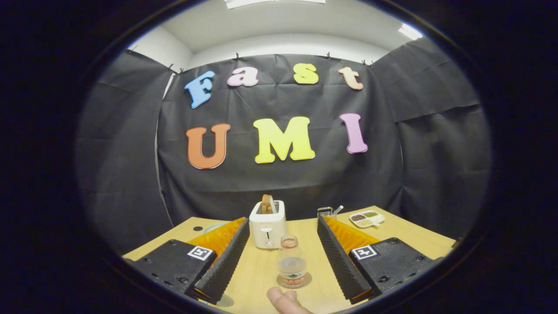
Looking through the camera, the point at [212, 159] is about 79.2 centimeters away.
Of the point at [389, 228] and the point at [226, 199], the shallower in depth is the point at [389, 228].
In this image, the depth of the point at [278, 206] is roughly 54.6 centimeters.
